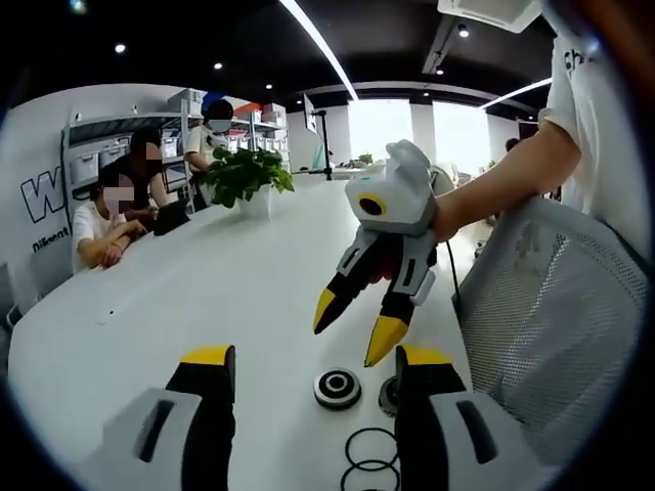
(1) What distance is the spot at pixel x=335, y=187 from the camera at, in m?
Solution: 1.45
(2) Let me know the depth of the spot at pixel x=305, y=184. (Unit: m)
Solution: 1.71
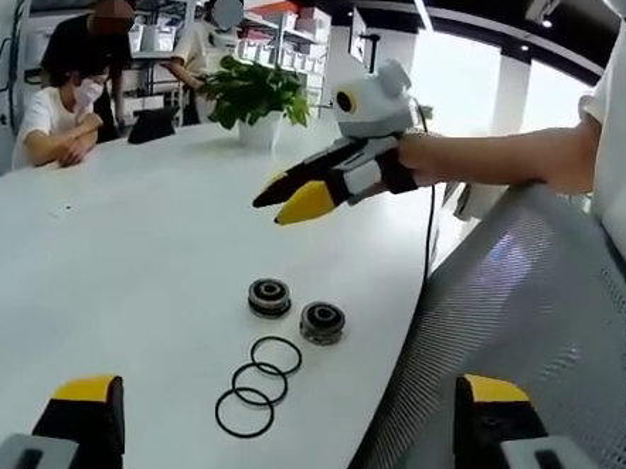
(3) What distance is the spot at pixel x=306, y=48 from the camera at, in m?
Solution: 4.15
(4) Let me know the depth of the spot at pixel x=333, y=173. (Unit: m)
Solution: 0.25
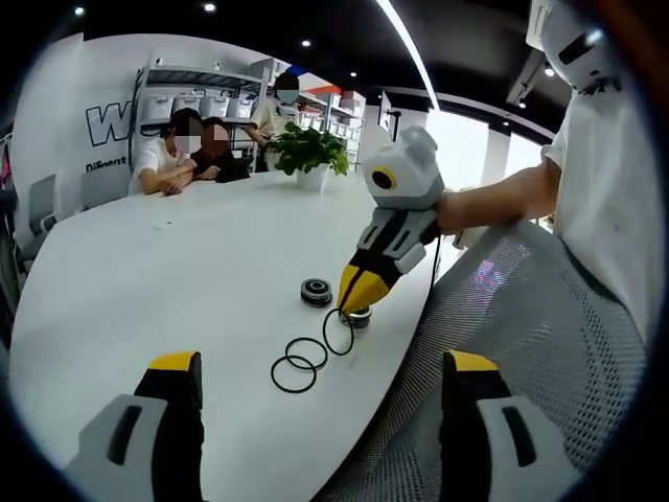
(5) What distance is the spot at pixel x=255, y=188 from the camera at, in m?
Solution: 0.87
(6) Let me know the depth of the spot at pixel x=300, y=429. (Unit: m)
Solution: 0.14
